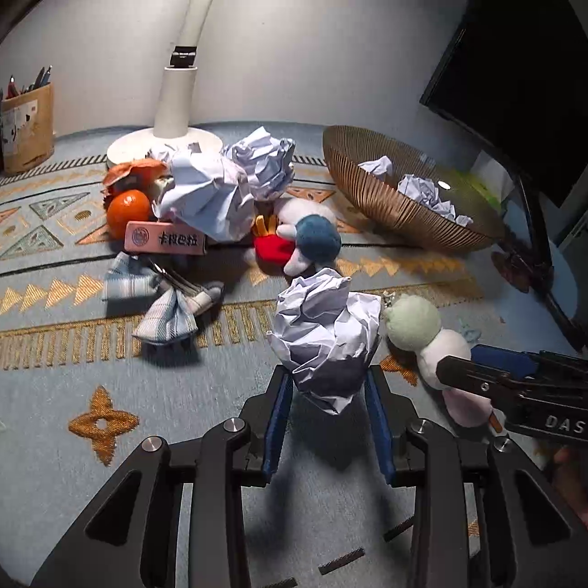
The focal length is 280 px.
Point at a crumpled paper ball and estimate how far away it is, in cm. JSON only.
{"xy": [326, 334], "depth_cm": 11.1}
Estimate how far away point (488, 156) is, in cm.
51.6
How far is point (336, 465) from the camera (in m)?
0.136
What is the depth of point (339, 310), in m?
0.118
